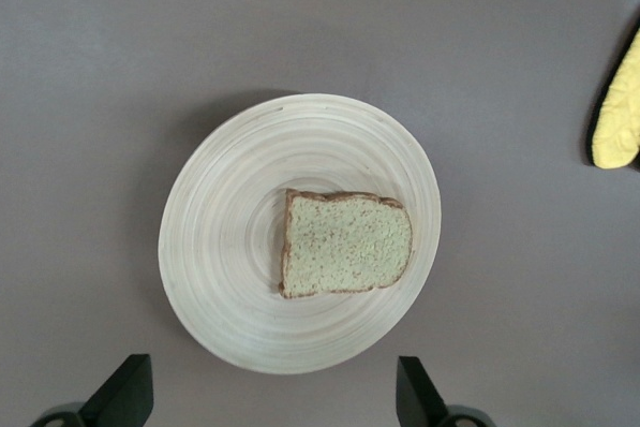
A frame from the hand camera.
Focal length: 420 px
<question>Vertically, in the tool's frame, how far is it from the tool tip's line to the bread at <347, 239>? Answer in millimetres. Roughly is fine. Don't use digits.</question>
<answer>Up nineteen millimetres.</answer>
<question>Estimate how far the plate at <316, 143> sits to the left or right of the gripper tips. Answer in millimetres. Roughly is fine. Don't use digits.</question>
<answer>Right twenty-six millimetres.</answer>
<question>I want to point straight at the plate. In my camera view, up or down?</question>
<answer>Up.</answer>
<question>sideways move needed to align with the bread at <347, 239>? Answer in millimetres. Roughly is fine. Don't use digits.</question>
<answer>Right sixty-one millimetres.</answer>
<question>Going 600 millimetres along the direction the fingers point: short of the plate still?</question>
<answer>No.</answer>
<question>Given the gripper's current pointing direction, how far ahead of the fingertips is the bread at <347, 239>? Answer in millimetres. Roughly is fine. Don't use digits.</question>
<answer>Two hundred ninety millimetres.</answer>
